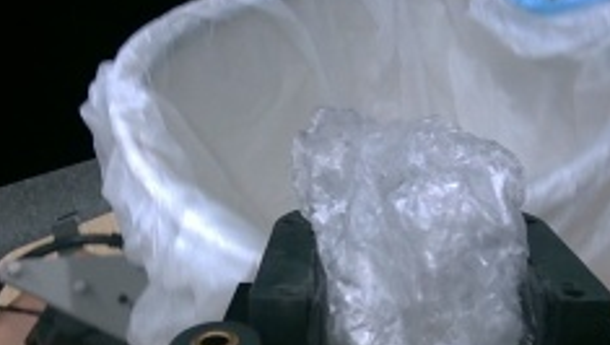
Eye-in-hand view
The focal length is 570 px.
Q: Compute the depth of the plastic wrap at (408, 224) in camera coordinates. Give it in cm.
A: 8.5 cm.
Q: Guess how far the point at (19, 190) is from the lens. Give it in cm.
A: 150.6 cm.
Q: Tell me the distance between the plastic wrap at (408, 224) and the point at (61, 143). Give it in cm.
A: 136.5 cm.
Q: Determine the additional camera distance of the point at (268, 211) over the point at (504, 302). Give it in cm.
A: 28.2 cm.
